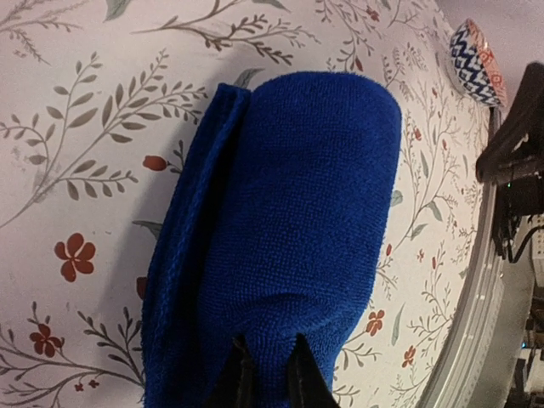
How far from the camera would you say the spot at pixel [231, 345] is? 0.078m
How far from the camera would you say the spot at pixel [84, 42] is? 0.095m
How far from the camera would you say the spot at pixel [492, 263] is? 0.304m
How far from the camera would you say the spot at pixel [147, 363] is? 0.089m
